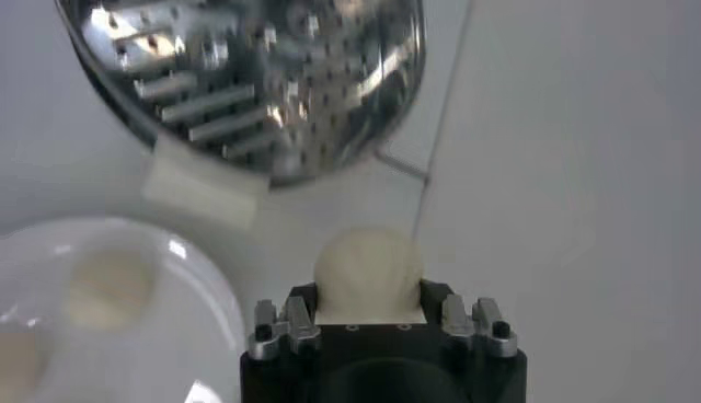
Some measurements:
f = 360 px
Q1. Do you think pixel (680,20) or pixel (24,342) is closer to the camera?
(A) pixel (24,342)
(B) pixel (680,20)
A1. (A) pixel (24,342)

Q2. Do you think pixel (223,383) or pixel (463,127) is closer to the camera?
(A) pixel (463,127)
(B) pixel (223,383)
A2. (B) pixel (223,383)

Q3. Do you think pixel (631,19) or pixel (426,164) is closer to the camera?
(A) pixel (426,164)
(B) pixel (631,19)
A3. (A) pixel (426,164)

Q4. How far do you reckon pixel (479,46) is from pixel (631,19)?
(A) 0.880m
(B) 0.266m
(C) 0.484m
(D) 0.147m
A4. (C) 0.484m

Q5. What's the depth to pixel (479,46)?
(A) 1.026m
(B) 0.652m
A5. (B) 0.652m

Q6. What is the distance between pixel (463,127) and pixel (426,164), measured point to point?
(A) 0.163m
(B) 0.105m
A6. (B) 0.105m

